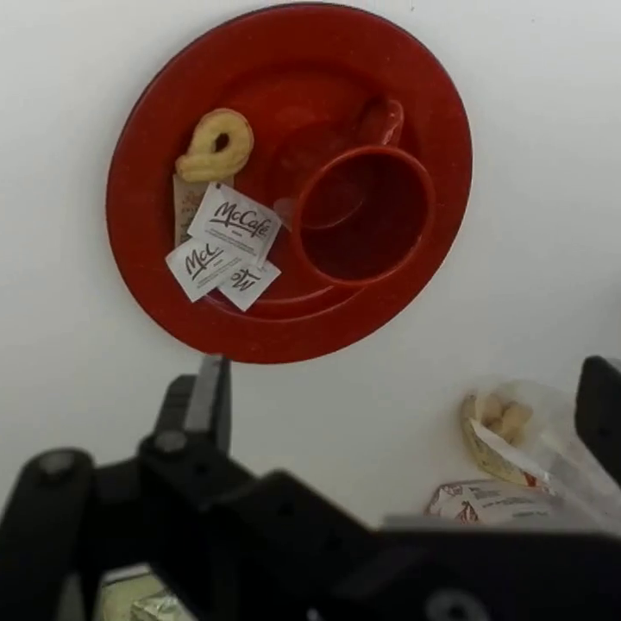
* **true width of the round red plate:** 26.6 centimeters
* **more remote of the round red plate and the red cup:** the round red plate
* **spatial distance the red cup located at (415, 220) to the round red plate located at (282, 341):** 15.7 centimeters
